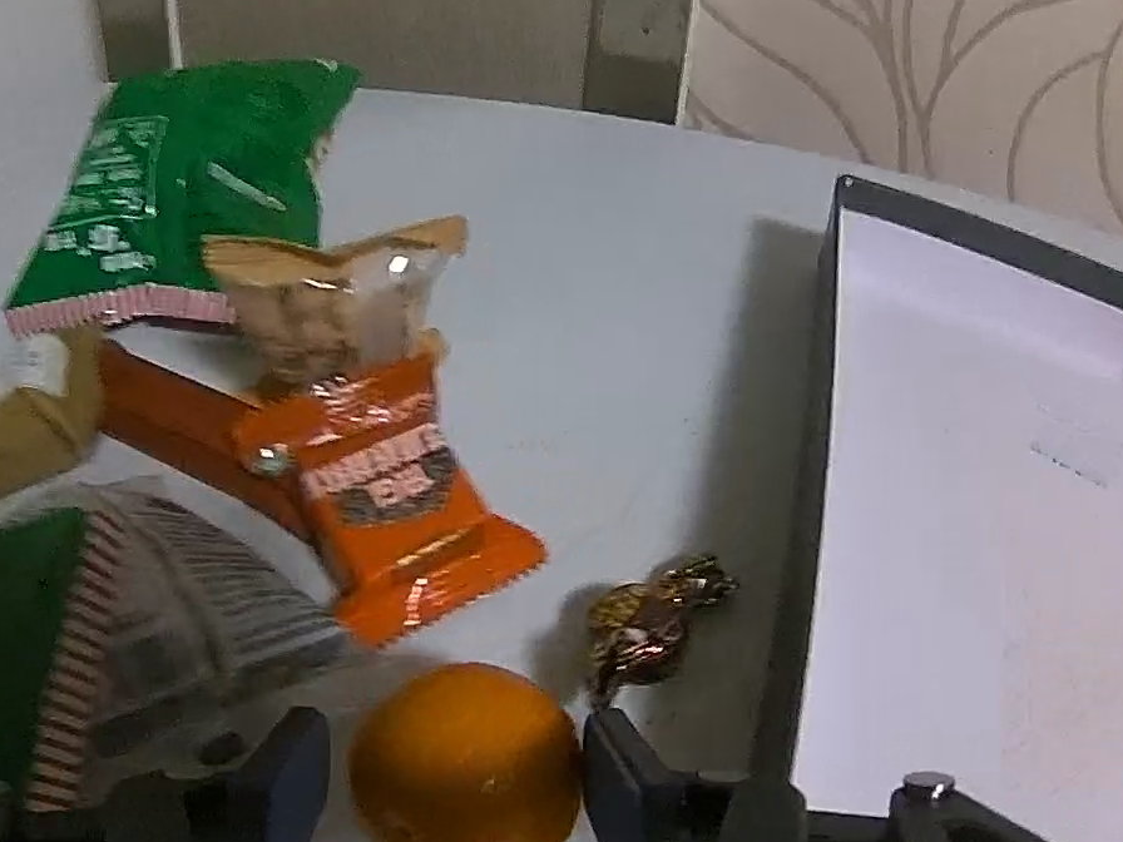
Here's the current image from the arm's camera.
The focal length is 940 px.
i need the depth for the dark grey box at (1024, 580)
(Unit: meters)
Approx. 0.234 m.
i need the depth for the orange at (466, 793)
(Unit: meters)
Approx. 0.123 m.
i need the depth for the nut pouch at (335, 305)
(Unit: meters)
Approx. 0.227 m.
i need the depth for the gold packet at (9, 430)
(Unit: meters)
Approx. 0.235 m.
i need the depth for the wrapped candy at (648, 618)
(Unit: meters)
Approx. 0.210 m.
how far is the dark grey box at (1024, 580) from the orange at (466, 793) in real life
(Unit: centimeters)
Approx. 19.7 cm.
